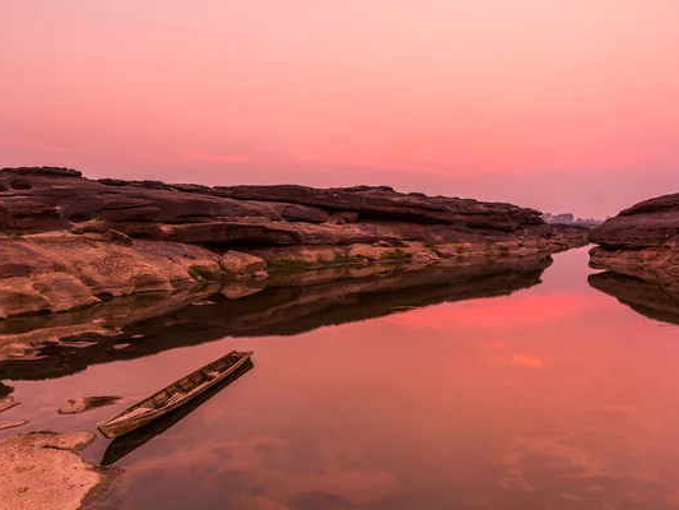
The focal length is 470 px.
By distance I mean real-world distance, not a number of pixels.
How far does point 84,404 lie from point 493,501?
14015 millimetres

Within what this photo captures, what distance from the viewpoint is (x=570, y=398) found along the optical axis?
18.3 meters

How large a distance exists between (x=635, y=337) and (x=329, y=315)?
19.8 m

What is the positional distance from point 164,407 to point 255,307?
22482mm

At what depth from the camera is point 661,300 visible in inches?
1681

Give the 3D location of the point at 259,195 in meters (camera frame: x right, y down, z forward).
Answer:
(-13.71, -10.08, 79.36)

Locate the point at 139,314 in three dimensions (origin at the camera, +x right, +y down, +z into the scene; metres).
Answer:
(-13.85, 4.10, 31.95)

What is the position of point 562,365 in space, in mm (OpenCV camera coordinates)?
(10654, 5280, 22756)

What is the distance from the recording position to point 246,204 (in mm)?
70090

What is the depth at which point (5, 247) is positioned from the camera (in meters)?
32.1

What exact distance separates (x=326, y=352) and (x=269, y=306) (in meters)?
13.8

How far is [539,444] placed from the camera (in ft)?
47.4

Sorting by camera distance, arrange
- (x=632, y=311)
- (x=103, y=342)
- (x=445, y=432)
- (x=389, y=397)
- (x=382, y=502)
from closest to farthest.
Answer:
(x=382, y=502), (x=445, y=432), (x=389, y=397), (x=103, y=342), (x=632, y=311)

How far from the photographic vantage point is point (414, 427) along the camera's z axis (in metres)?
15.4

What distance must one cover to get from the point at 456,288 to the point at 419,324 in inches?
757

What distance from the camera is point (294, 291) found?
151 ft

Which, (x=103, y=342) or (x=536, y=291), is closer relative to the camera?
(x=103, y=342)

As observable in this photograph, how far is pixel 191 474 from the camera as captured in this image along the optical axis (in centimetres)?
1232

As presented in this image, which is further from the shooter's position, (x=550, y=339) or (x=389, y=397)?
(x=550, y=339)

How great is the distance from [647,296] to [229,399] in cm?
4297

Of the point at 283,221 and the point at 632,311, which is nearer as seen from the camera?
the point at 632,311

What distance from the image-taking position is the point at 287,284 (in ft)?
163

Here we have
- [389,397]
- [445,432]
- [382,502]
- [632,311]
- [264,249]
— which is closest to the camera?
[382,502]
